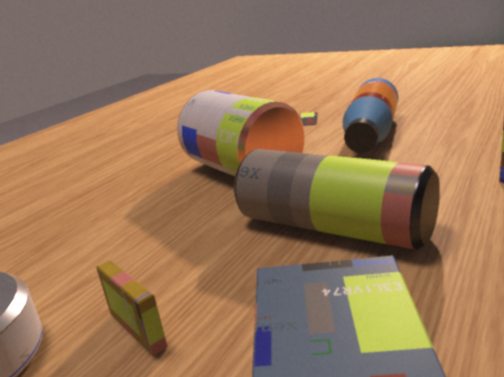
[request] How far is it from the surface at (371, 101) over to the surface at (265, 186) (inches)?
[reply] 7
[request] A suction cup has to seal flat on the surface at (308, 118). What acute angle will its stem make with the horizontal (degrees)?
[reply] 90
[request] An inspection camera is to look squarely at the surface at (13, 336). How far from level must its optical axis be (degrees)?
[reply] 0
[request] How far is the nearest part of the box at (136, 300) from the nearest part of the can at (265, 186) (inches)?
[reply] 4
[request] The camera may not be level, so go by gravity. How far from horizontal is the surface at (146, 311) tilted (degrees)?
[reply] 90
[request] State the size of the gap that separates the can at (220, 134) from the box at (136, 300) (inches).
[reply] 6
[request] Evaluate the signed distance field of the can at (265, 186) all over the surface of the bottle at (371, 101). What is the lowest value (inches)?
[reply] 4
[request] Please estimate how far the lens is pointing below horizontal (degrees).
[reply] 24
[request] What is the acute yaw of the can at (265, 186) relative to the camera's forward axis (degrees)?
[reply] 53
